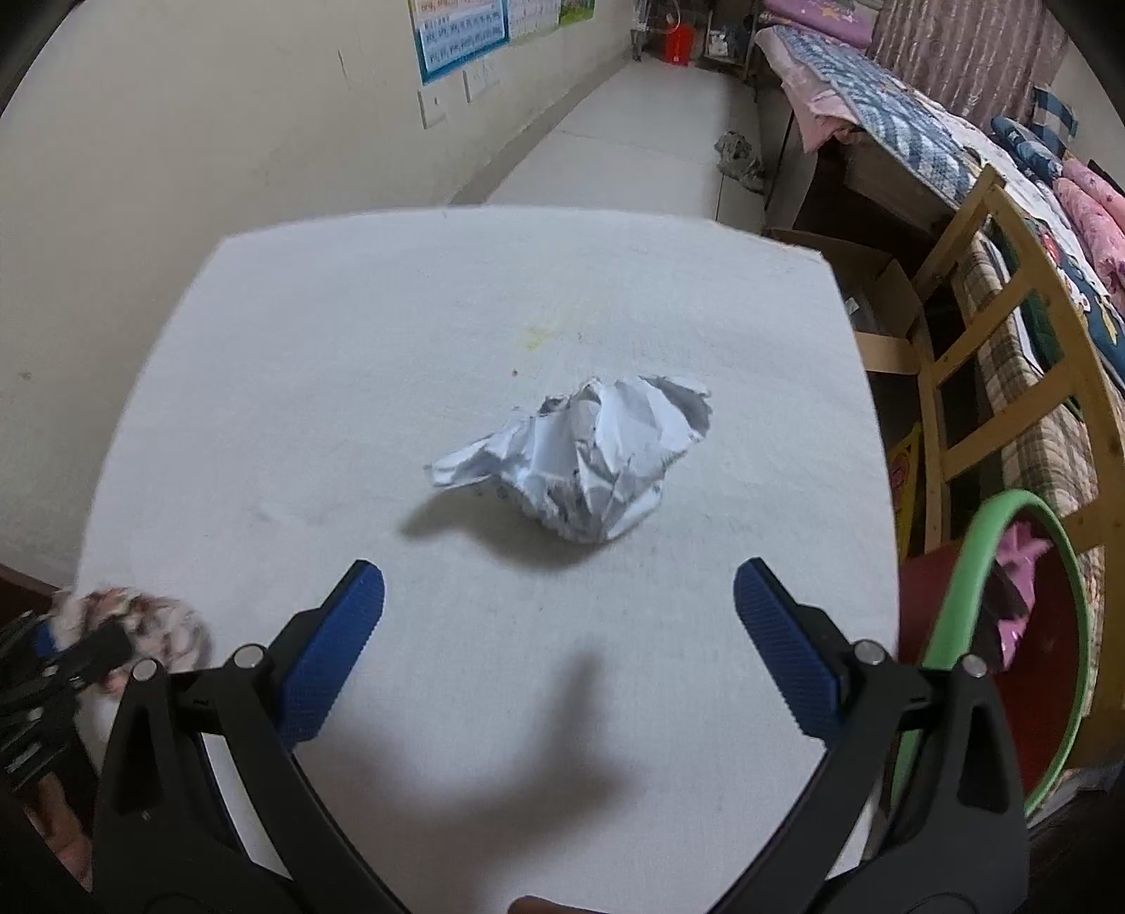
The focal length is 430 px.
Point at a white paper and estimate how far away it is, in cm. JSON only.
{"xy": [583, 465], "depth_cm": 14.7}
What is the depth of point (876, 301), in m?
0.625
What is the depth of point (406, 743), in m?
0.143
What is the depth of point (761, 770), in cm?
13.4
